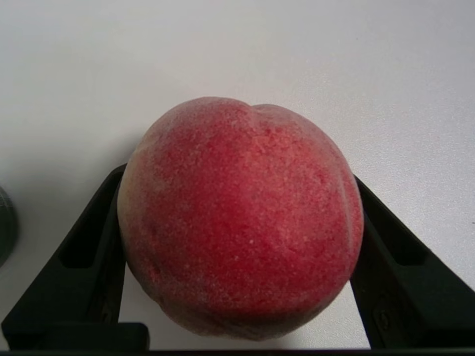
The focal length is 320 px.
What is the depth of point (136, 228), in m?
0.07
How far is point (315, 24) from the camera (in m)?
0.16
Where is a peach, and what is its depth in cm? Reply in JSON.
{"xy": [241, 213], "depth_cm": 6.7}
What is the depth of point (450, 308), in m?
0.06
